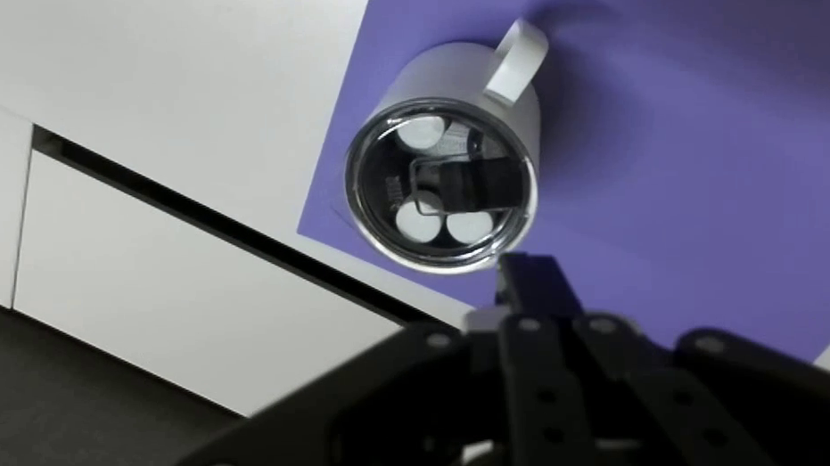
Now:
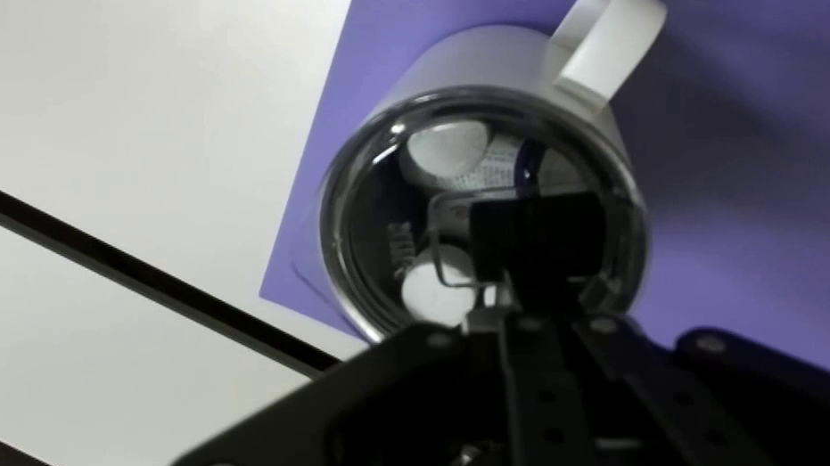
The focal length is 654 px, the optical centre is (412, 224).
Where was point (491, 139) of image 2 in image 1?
[449, 126]
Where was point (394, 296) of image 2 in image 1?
[391, 222]
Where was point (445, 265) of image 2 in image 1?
[421, 202]
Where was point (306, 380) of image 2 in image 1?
[331, 294]
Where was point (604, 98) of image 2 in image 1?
[511, 101]
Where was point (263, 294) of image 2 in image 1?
[301, 231]
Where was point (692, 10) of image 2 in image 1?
[584, 31]
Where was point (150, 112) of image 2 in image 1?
[218, 101]
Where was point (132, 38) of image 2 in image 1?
[206, 49]
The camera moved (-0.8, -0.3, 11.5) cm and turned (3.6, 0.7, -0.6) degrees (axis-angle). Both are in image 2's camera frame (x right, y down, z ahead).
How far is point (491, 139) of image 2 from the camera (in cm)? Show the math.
Same point in image 1: (449, 126)
Lens distortion: small
Corrected for the turn = (449, 126) rotated by (-3.6, -0.7, 0.6) degrees = (442, 168)
Disparity in x = 442 - 491 = -49 px
Pixels from centre = 442 - 412 = 30 px
Depth = (focal length * move right - pixels from centre * move ahead) / disparity = (654 * (-0.8) - 30 * 11.5) / (-49) = (-523.2 - 345) / (-49) = -868.2 / (-49) = 17.7 cm
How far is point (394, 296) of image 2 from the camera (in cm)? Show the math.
Same point in image 1: (391, 222)
Lens distortion: small
Corrected for the turn = (391, 222) rotated by (-3.6, -0.7, 0.6) degrees = (383, 263)
Disparity in y = 263 - 296 = -33 px
Pixels from centre = 263 - 224 = 39 px
Depth = (focal length * move down - pixels from centre * move ahead) / disparity = (654 * (-0.3) - 39 * 11.5) / (-33) = (-196.2 - 448.5) / (-33) = -644.7 / (-33) = 19.5 cm
